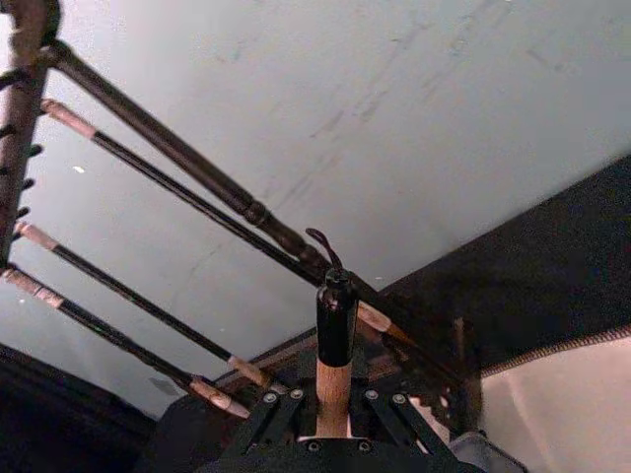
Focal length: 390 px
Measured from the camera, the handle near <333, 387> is 5.6 inches away.
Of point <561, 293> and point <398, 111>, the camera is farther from point <398, 111>.
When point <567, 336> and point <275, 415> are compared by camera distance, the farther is point <567, 336>.
